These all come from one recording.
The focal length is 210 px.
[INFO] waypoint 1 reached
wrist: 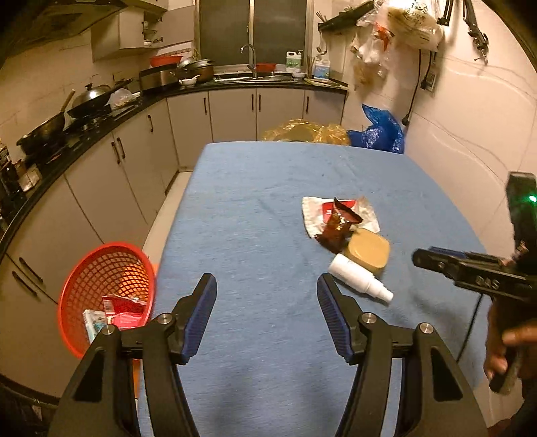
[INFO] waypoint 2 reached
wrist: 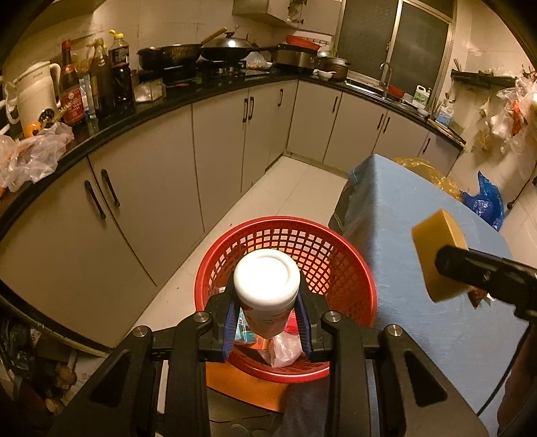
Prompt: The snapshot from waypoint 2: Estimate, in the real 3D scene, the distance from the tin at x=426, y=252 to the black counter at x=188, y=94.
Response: 71.4cm

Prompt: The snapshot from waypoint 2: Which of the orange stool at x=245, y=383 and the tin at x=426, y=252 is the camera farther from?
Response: the orange stool

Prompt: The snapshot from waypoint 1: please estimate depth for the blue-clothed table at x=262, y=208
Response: 36.5cm

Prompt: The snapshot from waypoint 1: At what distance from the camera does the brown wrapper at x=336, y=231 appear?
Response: 28.4cm

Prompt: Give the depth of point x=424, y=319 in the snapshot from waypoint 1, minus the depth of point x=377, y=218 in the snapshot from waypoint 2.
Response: -11.0cm

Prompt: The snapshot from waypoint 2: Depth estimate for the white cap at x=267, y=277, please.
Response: 8.9cm

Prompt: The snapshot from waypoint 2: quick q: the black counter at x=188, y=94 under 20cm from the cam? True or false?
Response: false

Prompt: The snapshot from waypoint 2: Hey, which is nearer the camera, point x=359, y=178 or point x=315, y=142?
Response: point x=359, y=178

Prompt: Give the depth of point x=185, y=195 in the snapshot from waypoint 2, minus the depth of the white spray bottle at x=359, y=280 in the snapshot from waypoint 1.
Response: 56.5cm

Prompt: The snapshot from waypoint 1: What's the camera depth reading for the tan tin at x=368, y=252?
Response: 26.2cm

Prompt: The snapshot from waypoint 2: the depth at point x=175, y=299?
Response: 87.7cm

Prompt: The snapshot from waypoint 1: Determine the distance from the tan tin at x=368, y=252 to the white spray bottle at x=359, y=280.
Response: 4.5cm

